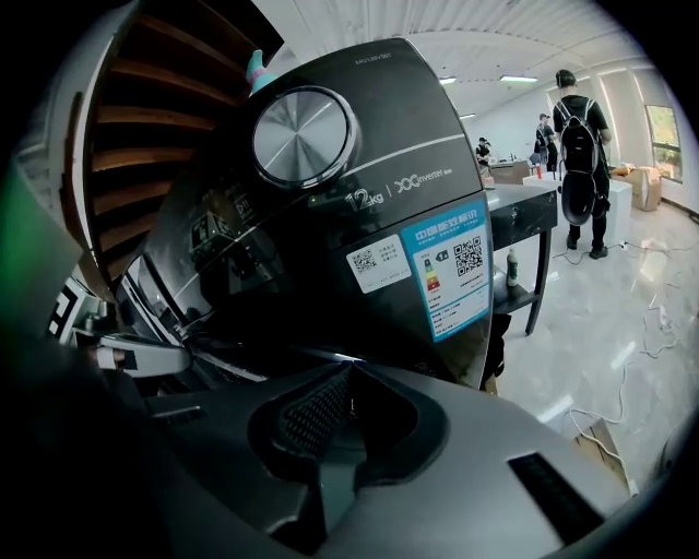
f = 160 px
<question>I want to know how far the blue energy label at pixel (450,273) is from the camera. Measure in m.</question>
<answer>Roughly 0.116 meters.</answer>
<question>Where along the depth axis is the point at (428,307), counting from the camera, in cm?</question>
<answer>Roughly 12.9 centimeters.</answer>
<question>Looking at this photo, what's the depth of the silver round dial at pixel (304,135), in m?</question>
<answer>Roughly 0.070 meters.</answer>
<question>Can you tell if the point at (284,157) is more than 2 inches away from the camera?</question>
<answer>Yes.</answer>
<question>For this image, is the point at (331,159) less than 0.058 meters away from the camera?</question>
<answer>No.</answer>
